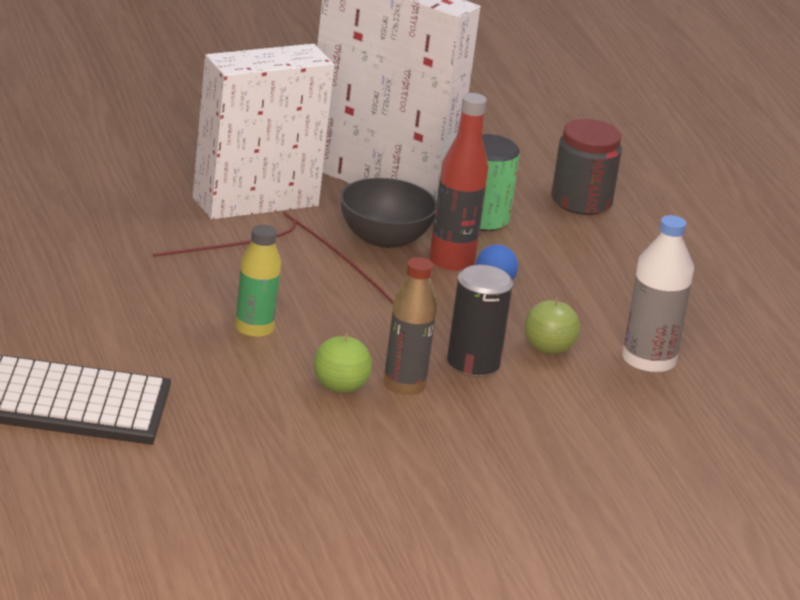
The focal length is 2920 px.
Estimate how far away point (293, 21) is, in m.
4.353
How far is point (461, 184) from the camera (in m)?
3.674
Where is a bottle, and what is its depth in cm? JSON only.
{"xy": [258, 283], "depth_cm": 349.7}
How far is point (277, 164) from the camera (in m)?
3.784
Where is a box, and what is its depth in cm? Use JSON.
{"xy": [395, 85], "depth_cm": 381.1}
